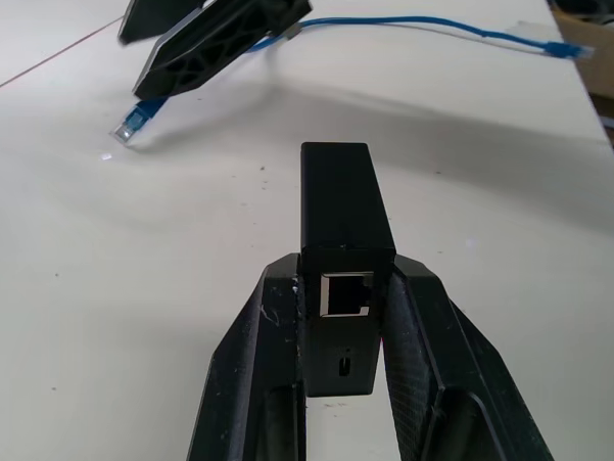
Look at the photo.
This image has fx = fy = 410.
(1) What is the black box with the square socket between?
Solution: It is between the two dark jaws of the gripper in the foreground.
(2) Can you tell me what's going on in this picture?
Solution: A dark gripper holds a small black box with a square socket above a white surface, while another dark gripper holds a blue cable with a clear plug near the top.
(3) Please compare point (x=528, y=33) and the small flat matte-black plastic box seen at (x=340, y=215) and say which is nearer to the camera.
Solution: The small flat matte-black plastic box seen at (x=340, y=215)
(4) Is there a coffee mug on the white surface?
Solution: No, there is no coffee mug in view.
